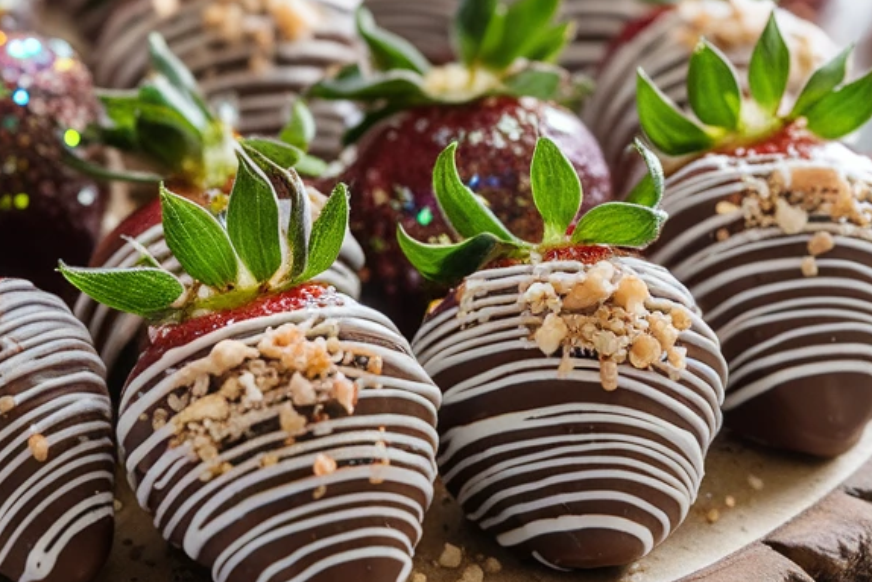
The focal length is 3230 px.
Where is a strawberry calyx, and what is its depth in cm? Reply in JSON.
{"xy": [227, 246], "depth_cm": 41.5}
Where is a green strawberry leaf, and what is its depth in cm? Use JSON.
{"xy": [254, 222], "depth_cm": 41.3}
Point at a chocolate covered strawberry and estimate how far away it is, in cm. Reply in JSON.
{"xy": [274, 414], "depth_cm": 40.3}
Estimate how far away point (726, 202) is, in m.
0.442
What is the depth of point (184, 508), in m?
0.409
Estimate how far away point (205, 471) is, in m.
0.405
